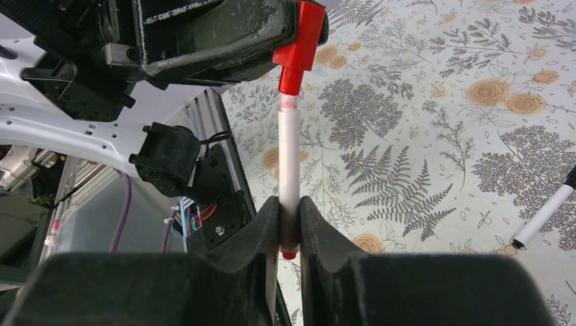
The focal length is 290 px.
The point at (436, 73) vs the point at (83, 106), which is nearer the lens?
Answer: The point at (83, 106).
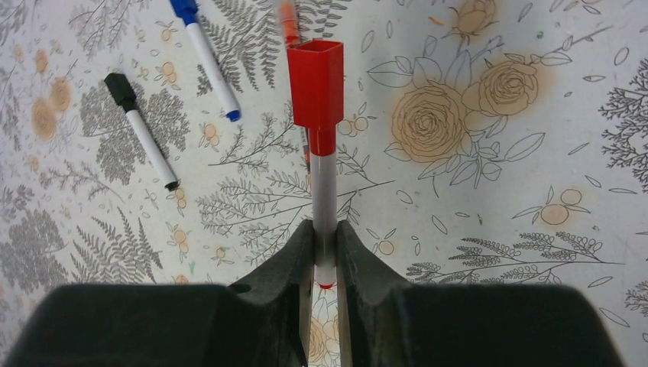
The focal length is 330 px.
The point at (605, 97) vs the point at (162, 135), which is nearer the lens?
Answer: The point at (605, 97).
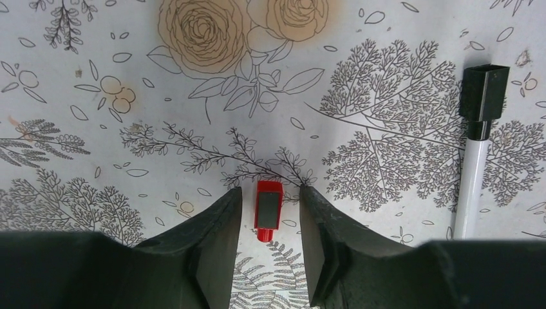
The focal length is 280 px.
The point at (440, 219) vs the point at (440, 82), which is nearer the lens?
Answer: The point at (440, 82).
